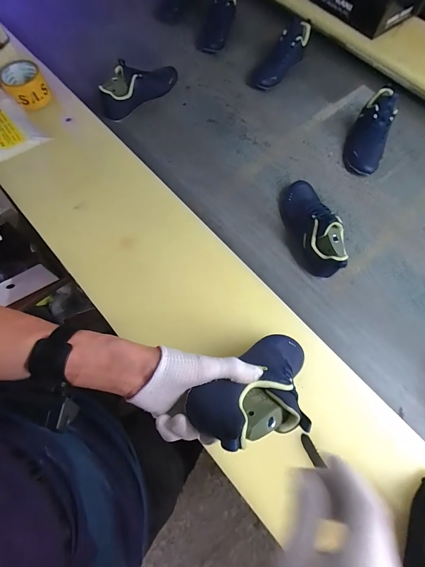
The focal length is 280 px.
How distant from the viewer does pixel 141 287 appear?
0.59 meters

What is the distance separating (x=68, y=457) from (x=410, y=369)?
0.61 metres

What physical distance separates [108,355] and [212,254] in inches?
12.58

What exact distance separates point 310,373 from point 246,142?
1.960ft

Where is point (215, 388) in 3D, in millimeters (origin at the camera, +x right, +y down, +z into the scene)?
(3, 116, 315)

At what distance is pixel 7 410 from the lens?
1.148 ft

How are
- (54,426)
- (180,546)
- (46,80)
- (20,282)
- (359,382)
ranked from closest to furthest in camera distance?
(54,426) < (359,382) < (46,80) < (20,282) < (180,546)

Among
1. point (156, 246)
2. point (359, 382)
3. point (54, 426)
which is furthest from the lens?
point (156, 246)

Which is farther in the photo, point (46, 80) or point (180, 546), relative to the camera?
point (180, 546)

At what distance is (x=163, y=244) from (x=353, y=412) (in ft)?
1.47

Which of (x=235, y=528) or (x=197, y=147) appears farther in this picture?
(x=235, y=528)

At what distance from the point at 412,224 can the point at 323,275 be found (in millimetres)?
279

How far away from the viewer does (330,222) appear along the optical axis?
1.830 ft

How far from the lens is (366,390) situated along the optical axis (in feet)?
1.55

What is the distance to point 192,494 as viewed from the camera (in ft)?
3.40

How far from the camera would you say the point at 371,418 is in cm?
46.1

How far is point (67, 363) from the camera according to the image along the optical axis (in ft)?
0.96

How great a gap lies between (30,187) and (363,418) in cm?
76.4

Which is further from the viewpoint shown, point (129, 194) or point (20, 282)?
point (20, 282)

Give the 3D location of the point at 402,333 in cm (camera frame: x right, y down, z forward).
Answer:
(39.1, 10.2, 58.7)

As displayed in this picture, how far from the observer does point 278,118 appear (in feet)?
2.72

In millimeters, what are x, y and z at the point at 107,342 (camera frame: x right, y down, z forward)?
(-112, 63, 303)

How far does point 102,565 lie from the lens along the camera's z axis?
1.051 feet
